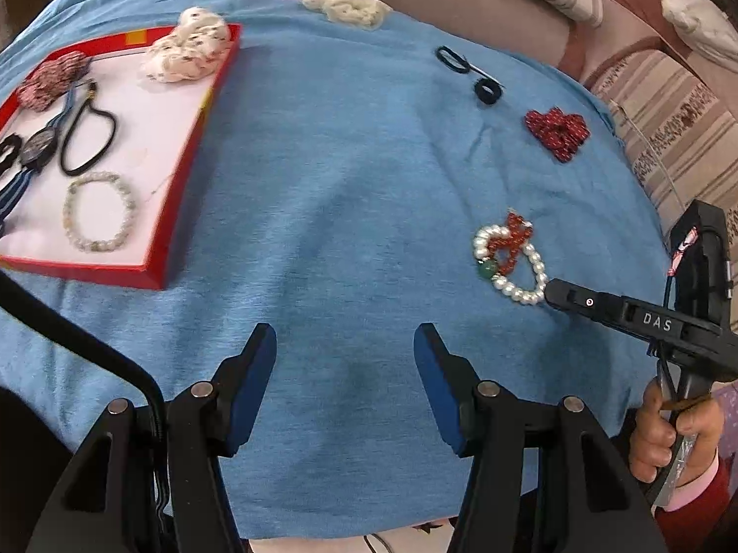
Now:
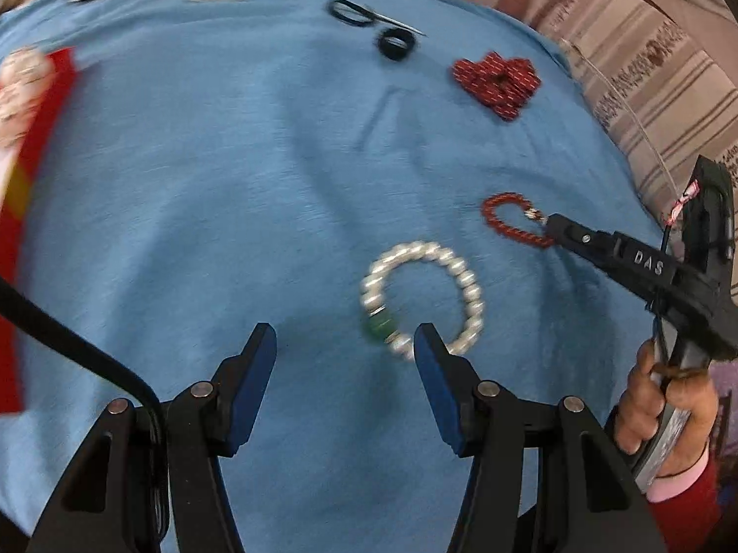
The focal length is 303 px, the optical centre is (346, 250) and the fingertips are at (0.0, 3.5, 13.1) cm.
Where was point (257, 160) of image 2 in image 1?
[407, 150]
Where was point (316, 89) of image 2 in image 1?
[436, 114]
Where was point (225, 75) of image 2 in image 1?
[371, 87]
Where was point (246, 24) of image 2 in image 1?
[379, 52]
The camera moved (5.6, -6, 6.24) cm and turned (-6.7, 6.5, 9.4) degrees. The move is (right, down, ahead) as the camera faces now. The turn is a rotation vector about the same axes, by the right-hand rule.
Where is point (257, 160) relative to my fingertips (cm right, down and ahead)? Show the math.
In image 1: (407, 150)
Lens distortion: too large to triangulate
Estimated depth: about 15.9 cm
Right of the camera: about -5.0 cm
Down from the camera: about -5.1 cm
Offset = (right, down, depth) - fingertips = (-5.0, -5.1, 15.9) - (0.0, 3.5, 13.1) = (-5.0, -8.6, 2.8) cm
Would closing now pinch that exact spot? no
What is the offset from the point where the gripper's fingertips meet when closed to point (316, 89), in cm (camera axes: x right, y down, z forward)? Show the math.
In image 1: (436, 114)
Lens distortion: too large to triangulate
Estimated depth: about 19.5 cm
Right of the camera: about -2.2 cm
Down from the camera: about -11.6 cm
Offset = (right, down, depth) - fingertips = (-2.2, -11.6, 19.5) - (0.0, 3.5, 13.1) = (-2.2, -15.1, 6.4) cm
Would closing now pinch that exact spot? no
